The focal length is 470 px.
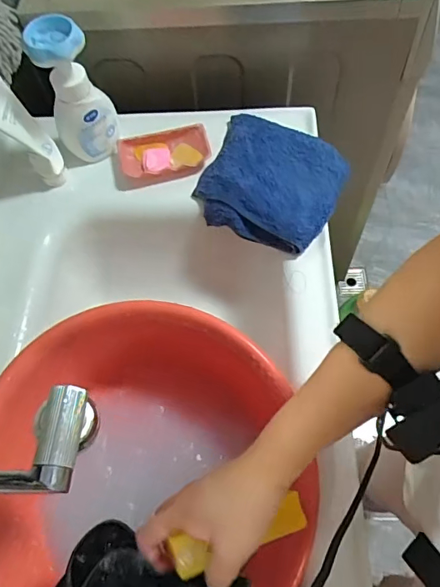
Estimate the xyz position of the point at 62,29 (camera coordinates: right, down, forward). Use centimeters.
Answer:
(-18.3, -30.8, 54.8)

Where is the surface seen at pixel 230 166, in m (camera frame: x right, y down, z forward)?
(0.014, -0.175, 0.648)

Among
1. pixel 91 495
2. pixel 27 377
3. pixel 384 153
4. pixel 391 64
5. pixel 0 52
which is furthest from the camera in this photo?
pixel 384 153

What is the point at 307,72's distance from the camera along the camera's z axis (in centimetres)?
76.1

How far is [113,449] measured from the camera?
581mm

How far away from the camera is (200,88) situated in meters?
0.771

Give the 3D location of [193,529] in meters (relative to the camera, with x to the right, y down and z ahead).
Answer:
(-0.019, 0.172, 0.342)

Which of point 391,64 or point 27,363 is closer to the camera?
point 27,363

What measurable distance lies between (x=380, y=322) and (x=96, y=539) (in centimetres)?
30.4

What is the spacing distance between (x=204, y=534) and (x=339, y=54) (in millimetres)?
700

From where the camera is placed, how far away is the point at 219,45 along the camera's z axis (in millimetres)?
700

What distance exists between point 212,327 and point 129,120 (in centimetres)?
38.4

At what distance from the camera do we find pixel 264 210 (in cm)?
62.3

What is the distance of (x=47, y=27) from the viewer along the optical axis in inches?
21.65

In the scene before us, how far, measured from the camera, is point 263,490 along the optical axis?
0.337m

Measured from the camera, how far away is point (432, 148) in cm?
174.4

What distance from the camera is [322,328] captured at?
0.587 meters

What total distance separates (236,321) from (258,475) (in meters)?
0.411

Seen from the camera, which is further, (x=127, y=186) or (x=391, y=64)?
(x=391, y=64)

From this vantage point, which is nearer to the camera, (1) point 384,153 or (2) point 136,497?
(2) point 136,497

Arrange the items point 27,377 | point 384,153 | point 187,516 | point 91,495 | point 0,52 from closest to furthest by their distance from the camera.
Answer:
point 187,516
point 27,377
point 91,495
point 0,52
point 384,153

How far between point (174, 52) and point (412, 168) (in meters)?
1.280

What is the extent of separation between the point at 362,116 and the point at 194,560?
768 mm
